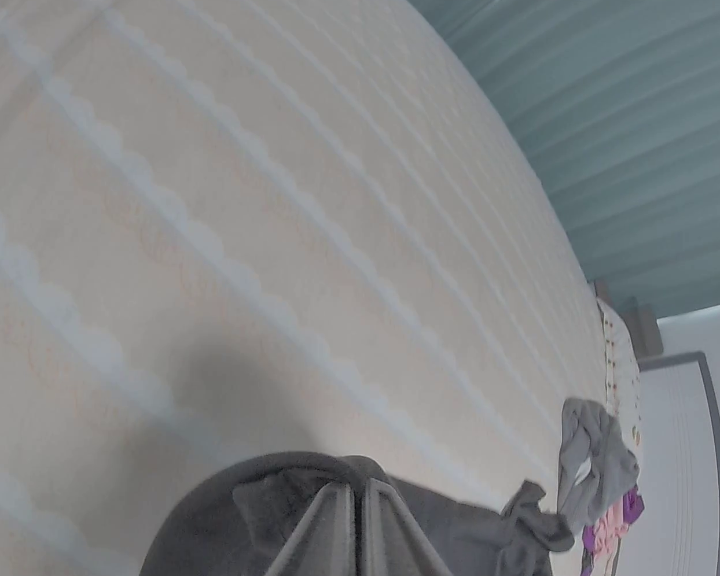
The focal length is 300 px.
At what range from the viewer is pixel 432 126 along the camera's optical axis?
16.15 inches

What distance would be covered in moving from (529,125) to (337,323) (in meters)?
1.347

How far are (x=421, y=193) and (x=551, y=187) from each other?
4.055ft

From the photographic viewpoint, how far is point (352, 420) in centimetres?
17.3

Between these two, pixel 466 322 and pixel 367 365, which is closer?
pixel 367 365

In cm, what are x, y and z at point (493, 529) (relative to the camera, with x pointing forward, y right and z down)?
(21.5, 13.2, 22.8)

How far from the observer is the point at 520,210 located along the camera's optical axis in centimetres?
58.3

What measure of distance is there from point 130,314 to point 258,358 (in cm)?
6.7

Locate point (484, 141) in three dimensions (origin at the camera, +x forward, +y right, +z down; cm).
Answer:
(57.6, 25.4, -31.0)

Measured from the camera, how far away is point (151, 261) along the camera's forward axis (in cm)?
13.1

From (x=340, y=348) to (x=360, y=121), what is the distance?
233mm

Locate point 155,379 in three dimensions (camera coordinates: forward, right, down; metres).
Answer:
(0.115, -0.093, 0.039)

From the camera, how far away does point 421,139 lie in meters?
0.365

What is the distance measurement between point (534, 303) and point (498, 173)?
10.74 inches

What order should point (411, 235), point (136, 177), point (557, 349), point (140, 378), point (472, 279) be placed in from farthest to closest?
point (557, 349)
point (472, 279)
point (411, 235)
point (136, 177)
point (140, 378)

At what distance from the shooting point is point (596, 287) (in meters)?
1.313

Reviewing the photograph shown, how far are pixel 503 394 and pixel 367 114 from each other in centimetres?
34.3

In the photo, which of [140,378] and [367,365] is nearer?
[140,378]

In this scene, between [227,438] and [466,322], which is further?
[466,322]

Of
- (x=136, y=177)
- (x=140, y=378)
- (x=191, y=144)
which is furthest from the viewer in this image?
(x=191, y=144)

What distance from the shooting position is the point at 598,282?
133.2cm

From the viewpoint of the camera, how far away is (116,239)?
122 mm

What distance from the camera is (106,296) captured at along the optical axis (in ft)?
0.369
